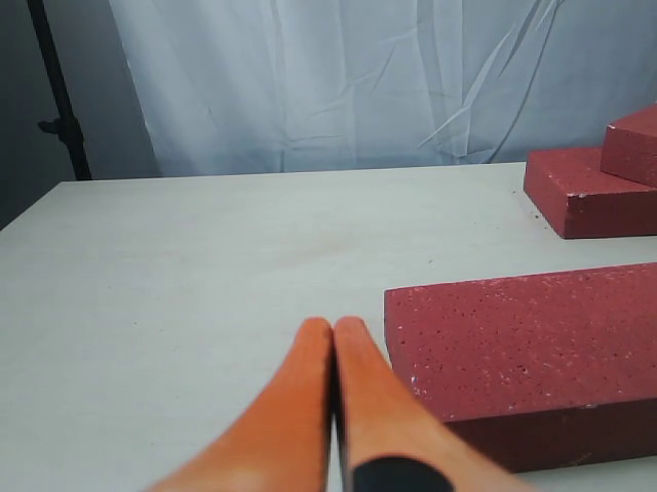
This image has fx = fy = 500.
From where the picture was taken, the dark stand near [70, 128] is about 0.735 m away.
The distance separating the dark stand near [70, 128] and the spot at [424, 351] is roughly 0.642 m.
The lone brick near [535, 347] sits 0.306 m from the camera.
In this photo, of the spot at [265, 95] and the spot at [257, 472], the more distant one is the spot at [265, 95].
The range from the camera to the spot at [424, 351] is 0.309 m.
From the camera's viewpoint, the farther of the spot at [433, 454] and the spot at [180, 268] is the spot at [180, 268].
